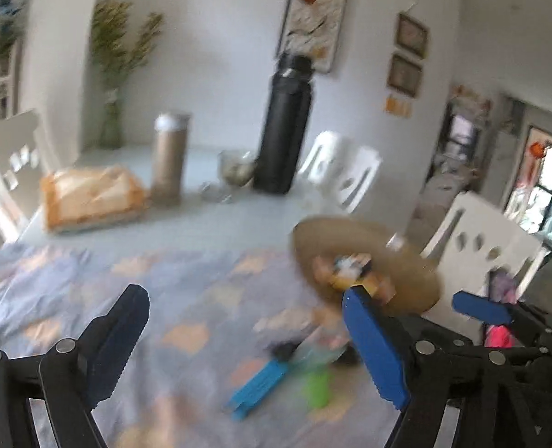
[request] Can you tell how far the spot at pixel [385, 99] is from the camera? Reply in plain English.
[reply] Roughly 50.4 inches.
[request] How far does the spot at pixel [142, 56] lie from the point of view of this shot? Reply in plain English.
[reply] Roughly 30.3 inches from the viewpoint.
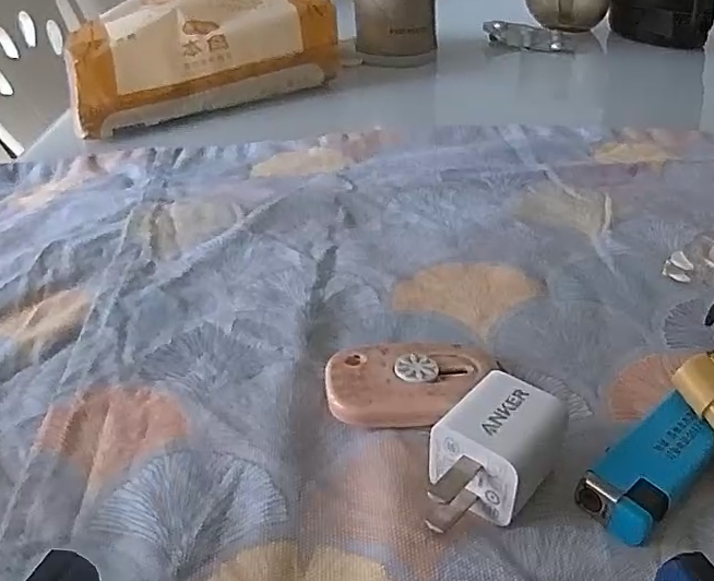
[request] Can you tell how far the spot at pixel [518, 108] is from the camera? Reply in plain English.
[reply] Roughly 17.1 inches.
[request] How far does the spot at pixel [387, 7] lie from the point of view of this shot? Reply in plain English.
[reply] Roughly 20.2 inches from the viewpoint.
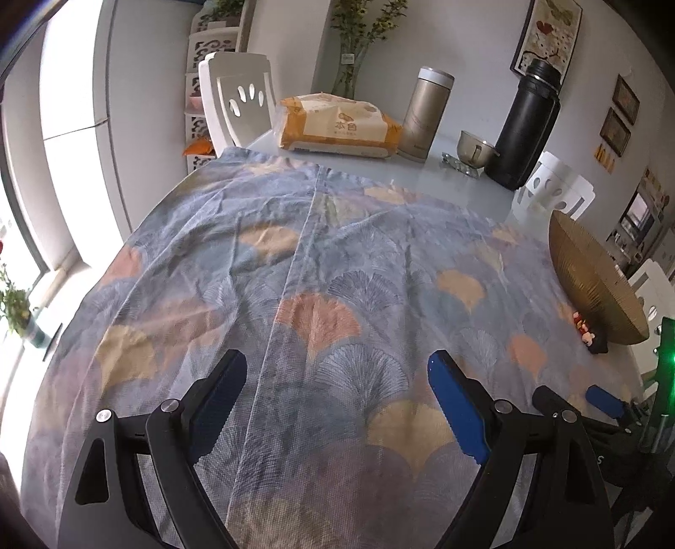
[request] Can you tell how far the spot at pixel [437, 256] is from the camera? Reply in plain English.
[reply] Roughly 9.3 inches.
[request] How far does the spot at pixel [397, 104] lie from the point of view of this shot? Reply in plain English.
[reply] Roughly 31.2 inches from the viewpoint.
